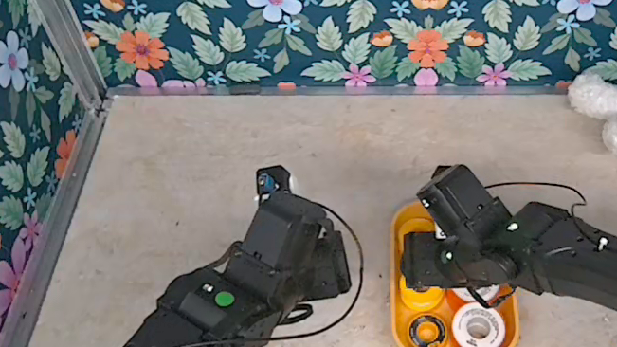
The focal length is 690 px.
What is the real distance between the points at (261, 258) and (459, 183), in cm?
22.2
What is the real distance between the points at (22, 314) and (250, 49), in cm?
54.1
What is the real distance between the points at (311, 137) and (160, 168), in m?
0.248
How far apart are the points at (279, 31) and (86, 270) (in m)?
0.479
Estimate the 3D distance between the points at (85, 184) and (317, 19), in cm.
45.6
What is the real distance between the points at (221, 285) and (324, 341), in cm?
37.3
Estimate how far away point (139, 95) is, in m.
1.255
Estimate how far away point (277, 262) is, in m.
0.614
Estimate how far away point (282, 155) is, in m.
1.142
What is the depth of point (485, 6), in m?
1.138
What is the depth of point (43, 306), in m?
0.976
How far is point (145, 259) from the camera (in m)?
1.020
